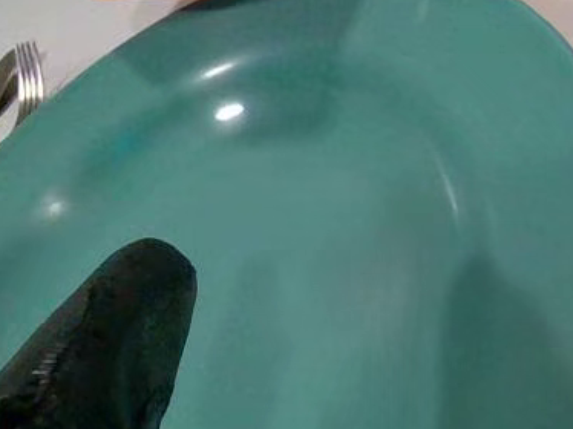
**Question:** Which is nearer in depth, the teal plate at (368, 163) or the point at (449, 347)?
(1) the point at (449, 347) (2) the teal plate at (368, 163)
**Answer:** (1) the point at (449, 347)

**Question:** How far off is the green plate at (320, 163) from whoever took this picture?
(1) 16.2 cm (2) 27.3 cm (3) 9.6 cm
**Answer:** (1) 16.2 cm

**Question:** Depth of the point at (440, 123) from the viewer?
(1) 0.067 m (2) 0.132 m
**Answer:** (2) 0.132 m

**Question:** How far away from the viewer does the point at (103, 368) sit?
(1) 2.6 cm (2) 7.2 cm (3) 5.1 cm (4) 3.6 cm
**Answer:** (2) 7.2 cm

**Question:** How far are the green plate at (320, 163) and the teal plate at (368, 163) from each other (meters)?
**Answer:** 0.016 m

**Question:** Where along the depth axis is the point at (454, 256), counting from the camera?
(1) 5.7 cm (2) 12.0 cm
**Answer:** (2) 12.0 cm

